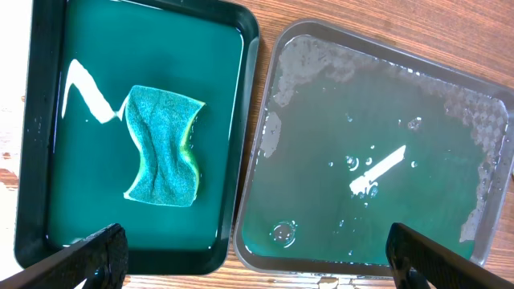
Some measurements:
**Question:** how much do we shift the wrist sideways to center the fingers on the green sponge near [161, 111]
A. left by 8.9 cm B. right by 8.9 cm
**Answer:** A.

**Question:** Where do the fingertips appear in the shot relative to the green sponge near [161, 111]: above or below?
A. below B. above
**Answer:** A.

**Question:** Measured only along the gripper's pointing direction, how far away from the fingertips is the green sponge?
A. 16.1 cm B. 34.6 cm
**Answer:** A.

